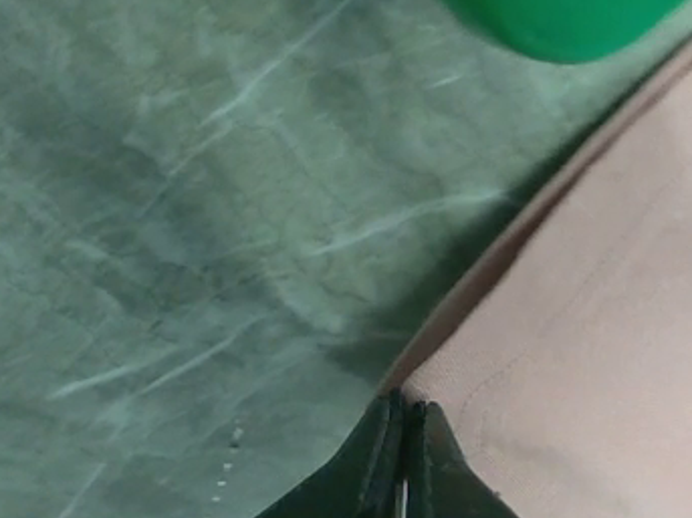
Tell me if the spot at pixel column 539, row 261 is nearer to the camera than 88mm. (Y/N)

N

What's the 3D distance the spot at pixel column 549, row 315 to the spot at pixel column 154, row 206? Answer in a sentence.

The distance is about 104mm.

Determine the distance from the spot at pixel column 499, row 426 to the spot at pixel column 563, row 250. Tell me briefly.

53mm or so.

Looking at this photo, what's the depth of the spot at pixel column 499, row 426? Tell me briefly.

209mm from the camera.

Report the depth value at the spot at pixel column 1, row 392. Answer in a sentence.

Its depth is about 149mm.

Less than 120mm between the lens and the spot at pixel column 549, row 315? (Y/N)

N

